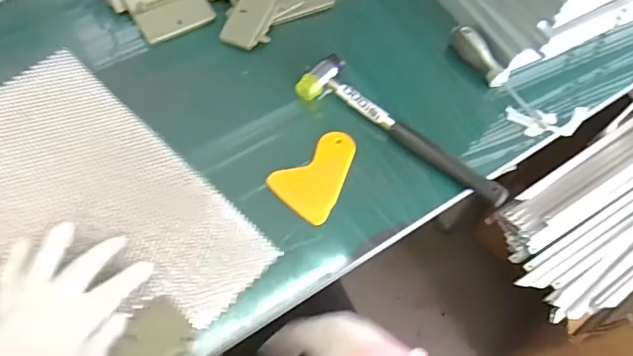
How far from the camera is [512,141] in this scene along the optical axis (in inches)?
26.26

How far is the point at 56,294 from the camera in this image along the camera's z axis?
0.384 metres

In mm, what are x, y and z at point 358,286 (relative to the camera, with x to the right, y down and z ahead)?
(101, 259, 1190)

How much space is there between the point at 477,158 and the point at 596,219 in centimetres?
18.2

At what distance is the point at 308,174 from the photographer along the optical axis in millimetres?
503

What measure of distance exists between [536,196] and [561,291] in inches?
5.02

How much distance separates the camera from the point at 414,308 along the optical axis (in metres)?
1.181

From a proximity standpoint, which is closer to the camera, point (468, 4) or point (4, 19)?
point (468, 4)

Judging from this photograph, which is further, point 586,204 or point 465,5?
point 586,204

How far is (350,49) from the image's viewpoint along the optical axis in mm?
826

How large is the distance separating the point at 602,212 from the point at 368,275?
1.972ft

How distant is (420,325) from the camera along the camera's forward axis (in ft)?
3.846

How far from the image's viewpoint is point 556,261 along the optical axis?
66.3 centimetres

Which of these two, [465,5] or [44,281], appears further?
[465,5]

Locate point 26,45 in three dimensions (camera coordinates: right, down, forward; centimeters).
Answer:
(-42.8, -19.5, 73.4)

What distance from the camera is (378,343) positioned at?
17.02 inches

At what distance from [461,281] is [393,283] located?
180mm

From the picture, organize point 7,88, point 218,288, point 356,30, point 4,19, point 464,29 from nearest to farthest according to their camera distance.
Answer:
point 218,288, point 7,88, point 464,29, point 4,19, point 356,30

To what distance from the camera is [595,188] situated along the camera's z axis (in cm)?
70.0

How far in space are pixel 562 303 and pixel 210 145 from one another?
0.705 metres

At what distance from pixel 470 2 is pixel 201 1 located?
32.0cm

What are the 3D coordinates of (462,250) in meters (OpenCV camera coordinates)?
(0.361, 0.179, 1.234)

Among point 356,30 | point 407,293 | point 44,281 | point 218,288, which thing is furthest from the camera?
point 407,293
